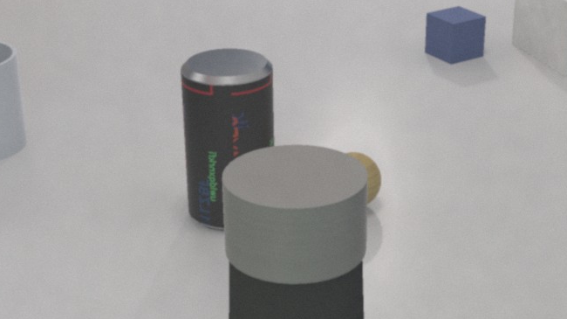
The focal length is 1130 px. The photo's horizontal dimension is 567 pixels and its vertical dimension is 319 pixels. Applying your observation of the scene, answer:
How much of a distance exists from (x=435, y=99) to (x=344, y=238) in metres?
0.85

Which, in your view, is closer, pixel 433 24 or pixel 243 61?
pixel 243 61

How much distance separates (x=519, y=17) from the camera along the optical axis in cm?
118.0

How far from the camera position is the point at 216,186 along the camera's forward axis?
0.82m

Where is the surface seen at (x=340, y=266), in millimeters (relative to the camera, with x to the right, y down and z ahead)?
(12, 22, 229)

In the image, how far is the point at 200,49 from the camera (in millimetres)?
1200

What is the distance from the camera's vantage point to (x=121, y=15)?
131.0 cm

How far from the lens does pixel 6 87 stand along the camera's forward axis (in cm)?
94.0

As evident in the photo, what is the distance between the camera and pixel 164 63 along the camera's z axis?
1163 mm

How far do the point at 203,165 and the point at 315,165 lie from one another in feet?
1.91

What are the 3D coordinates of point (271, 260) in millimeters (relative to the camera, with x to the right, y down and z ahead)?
(-2, 20, 225)

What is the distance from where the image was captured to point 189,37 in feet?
4.06

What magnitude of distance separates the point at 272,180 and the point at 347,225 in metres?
0.02

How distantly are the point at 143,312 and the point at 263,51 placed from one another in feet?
1.66

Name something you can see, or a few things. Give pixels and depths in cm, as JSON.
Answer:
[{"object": "can", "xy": [222, 121], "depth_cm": 79.5}, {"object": "cube", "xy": [454, 34], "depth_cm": 113.7}]

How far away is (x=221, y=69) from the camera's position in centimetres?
79.8

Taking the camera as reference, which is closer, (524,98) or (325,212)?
(325,212)
